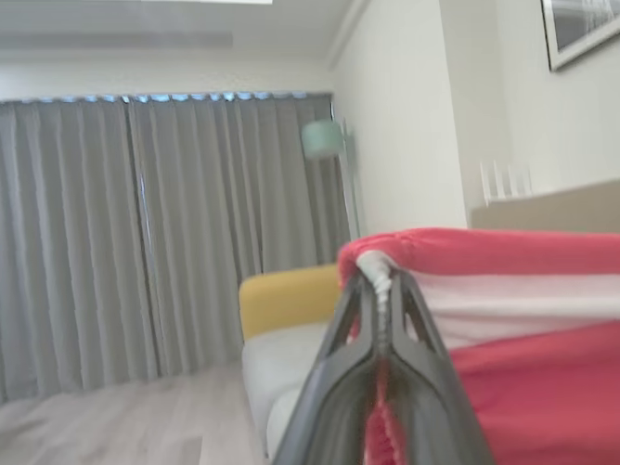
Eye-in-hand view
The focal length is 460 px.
If you stretched a string from pixel <263, 144> straight to pixel <246, 26>, how long would it be?
[a] 192 cm [b] 88 cm [c] 40 cm
Answer: b
Estimate the camera's range to pixel <331, 225>.
[a] 177 cm [b] 81 cm [c] 37 cm [d] 387 cm
Answer: d
depth of pixel <6, 376>
[a] 700 cm [b] 339 cm
Answer: b
Depth estimate for pixel <233, 327>, please.
[a] 365 cm [b] 175 cm
Answer: a
